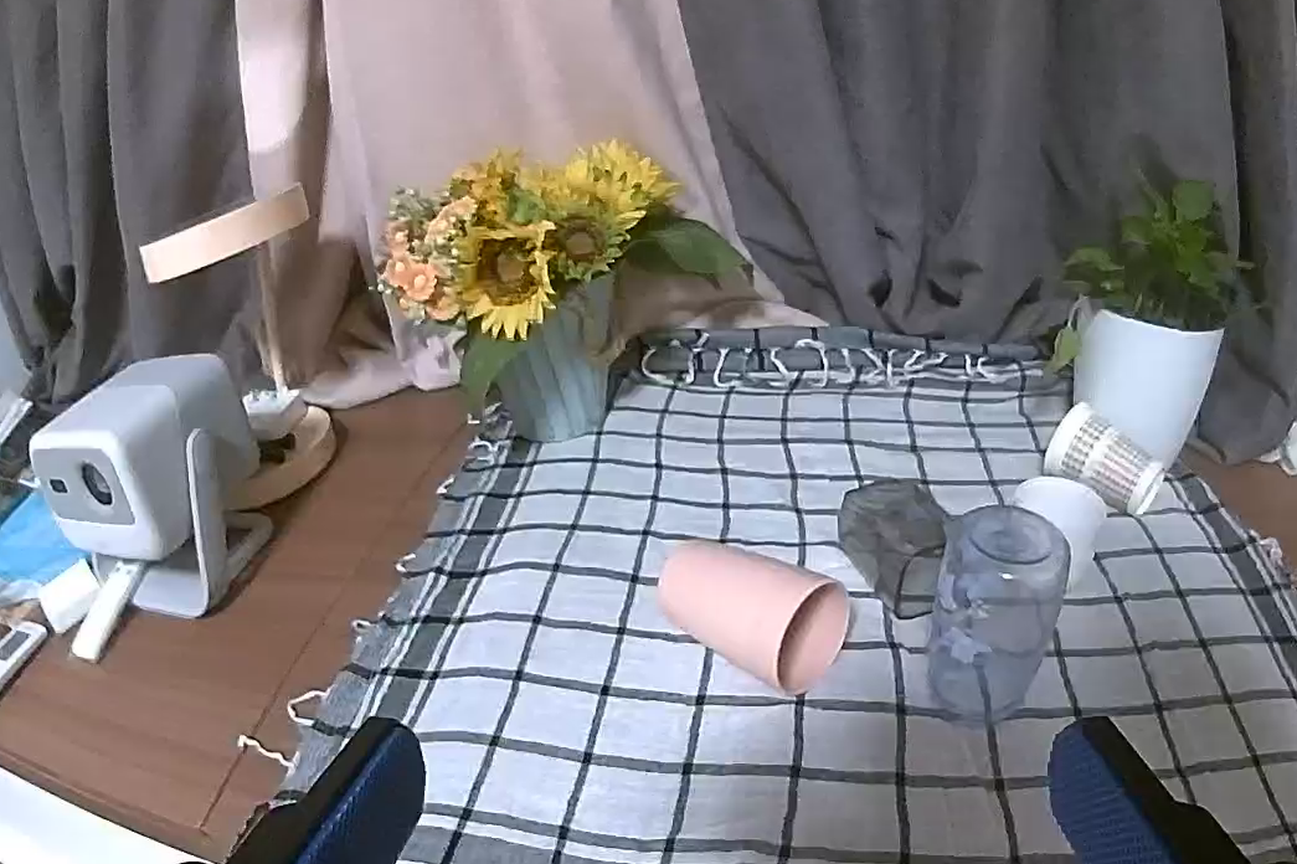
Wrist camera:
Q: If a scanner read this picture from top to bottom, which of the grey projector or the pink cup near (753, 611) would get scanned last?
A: the pink cup
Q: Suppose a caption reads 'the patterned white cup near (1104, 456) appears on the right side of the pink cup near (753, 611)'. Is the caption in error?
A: no
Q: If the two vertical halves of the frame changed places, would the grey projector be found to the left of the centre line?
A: no
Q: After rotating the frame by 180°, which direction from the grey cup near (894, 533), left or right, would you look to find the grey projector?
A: right
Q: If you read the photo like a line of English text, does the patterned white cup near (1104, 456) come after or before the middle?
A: after
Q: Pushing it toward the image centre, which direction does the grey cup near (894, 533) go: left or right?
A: left
